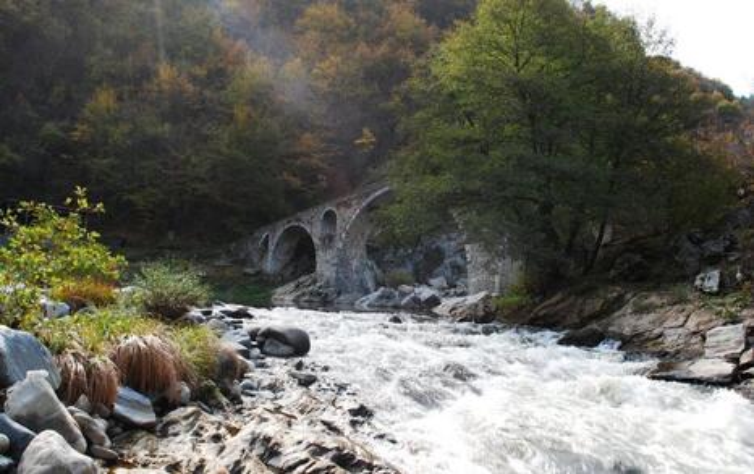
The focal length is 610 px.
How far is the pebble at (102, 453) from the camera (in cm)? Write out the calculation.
Opposite edges: (89, 449), (118, 456)
True size ≈ 21.1 cm
Size in pixels = √((118 − 89)² + (456 − 449)²) = 30 px
Depth = focal length × true size / size in pixels = 610 × 21.1 / 30 = 429.0 cm
